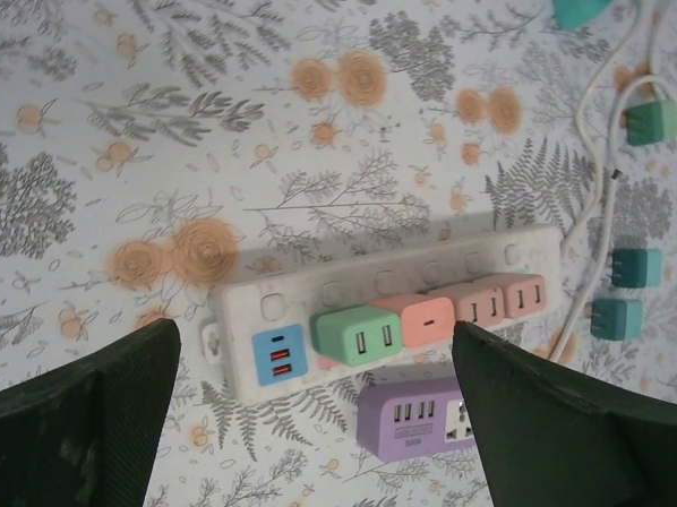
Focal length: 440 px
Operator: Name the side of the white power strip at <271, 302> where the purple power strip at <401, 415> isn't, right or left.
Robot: left
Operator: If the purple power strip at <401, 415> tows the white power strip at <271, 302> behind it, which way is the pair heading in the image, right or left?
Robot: right
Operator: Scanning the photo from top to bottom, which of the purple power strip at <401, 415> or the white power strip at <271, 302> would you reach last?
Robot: the purple power strip
